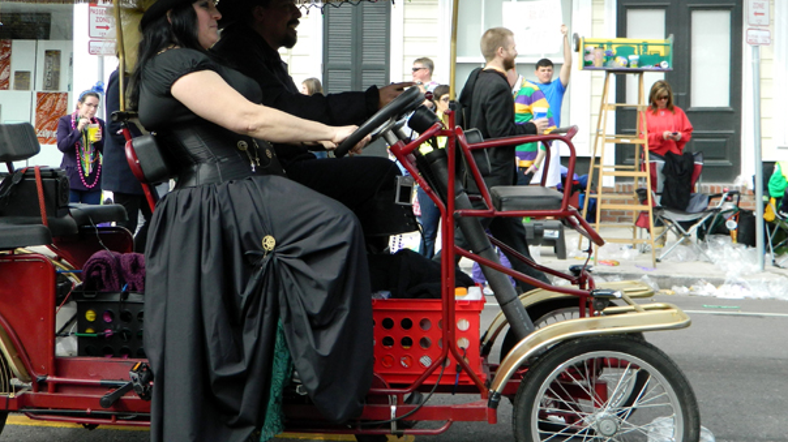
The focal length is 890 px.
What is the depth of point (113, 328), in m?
3.795
